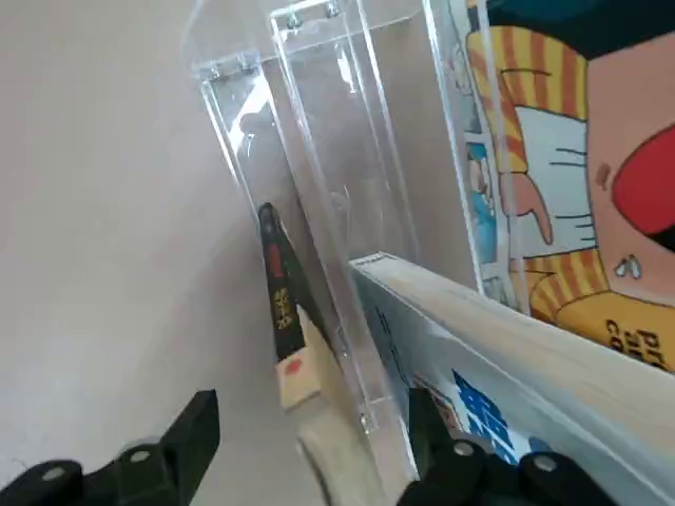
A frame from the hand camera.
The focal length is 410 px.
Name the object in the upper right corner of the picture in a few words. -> A book with a cartoon cover
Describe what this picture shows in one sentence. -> Black gripper fingers are at the bottom of the view, near a white-and-blue book, a clear rack, a cartoon-covered book and a wooden-looking item with a black end on a pale surface.
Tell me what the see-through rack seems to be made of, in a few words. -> Clear plastic, possibly acrylic
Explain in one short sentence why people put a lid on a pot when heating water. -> A lid keeps heat in, so the water boils faster.
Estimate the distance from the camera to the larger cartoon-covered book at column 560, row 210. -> 0.122m
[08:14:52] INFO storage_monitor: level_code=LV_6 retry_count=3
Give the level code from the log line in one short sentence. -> The level code is LV_6.
